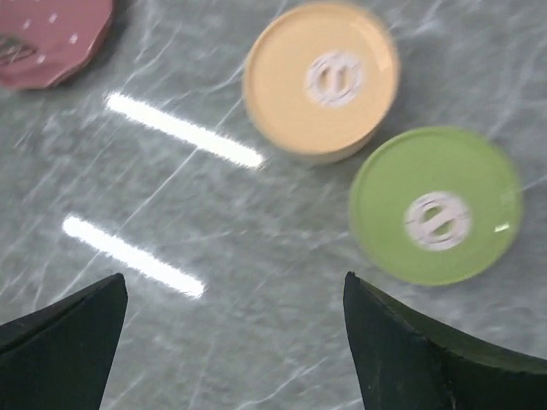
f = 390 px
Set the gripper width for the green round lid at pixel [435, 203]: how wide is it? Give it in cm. About 11.4 centimeters.
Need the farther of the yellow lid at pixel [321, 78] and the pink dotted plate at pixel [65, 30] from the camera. The pink dotted plate.
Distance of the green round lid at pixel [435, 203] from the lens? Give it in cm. About 28.0 centimeters.
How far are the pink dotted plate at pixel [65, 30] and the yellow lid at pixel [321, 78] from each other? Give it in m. About 0.288 meters.
